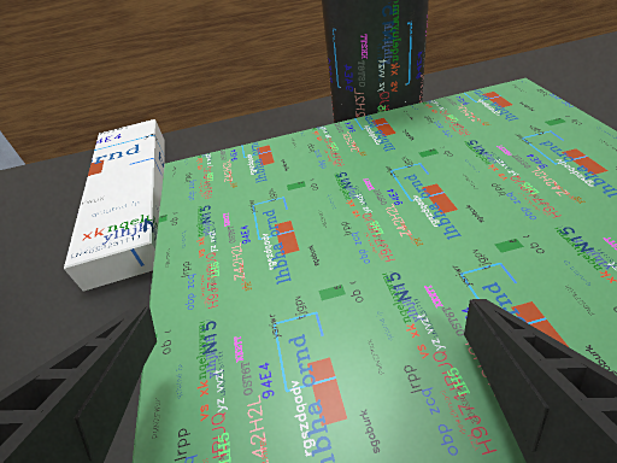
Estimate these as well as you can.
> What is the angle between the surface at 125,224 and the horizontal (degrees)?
0
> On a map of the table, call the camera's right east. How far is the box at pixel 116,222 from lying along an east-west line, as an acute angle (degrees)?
74
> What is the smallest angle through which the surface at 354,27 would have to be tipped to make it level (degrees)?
90
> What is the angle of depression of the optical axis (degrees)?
43
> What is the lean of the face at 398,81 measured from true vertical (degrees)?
0
